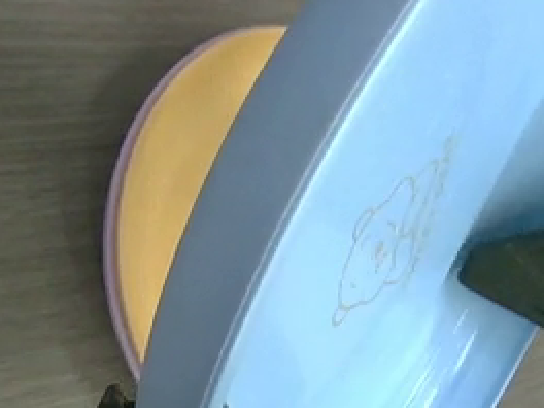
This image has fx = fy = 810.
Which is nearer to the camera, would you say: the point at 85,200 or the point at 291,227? point at 291,227
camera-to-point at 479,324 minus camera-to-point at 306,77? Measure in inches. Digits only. 6.2
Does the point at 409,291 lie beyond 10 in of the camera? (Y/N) N
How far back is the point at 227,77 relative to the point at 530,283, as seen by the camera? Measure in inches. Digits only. 4.0
